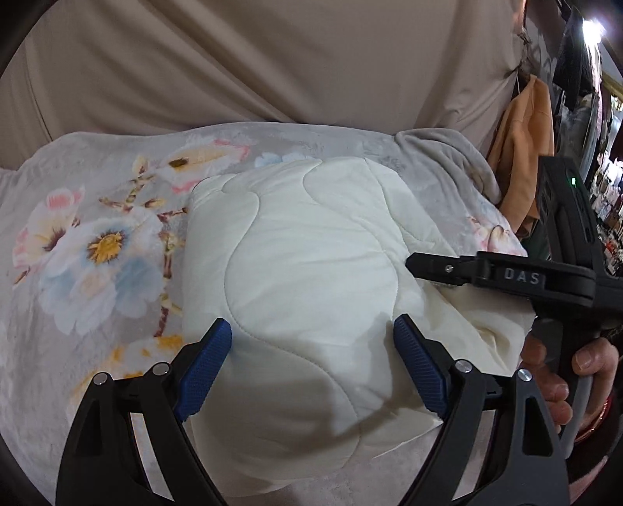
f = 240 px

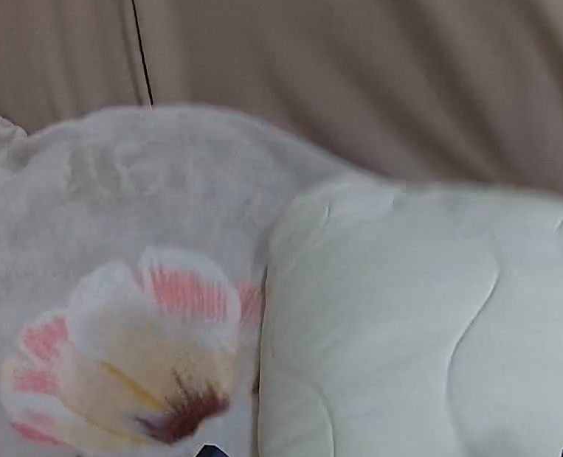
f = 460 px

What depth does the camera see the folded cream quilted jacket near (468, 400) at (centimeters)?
~12.9 cm.
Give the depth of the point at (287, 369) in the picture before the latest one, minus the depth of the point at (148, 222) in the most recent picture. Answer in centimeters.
-24.4 cm.
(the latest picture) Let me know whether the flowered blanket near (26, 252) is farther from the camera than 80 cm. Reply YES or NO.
NO.
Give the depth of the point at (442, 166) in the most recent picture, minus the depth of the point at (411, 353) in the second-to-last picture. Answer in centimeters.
32.2 cm.
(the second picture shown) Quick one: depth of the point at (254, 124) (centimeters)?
~42.5 cm.
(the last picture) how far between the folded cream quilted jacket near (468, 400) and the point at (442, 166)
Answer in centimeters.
~32.8 cm.
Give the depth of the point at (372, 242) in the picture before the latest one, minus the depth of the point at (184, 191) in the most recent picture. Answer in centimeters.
-20.3 cm.
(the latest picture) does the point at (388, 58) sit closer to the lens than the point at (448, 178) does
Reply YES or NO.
YES.
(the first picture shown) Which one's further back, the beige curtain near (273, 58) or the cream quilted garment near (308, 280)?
The beige curtain.
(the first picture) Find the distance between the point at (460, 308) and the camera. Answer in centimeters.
~14.9 cm.
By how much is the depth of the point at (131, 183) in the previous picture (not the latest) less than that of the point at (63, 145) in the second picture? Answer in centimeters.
10.4 cm.
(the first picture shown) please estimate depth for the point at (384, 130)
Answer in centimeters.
~59.2 cm.
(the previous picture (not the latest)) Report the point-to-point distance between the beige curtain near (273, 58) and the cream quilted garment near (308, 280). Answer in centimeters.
~45.7 cm.
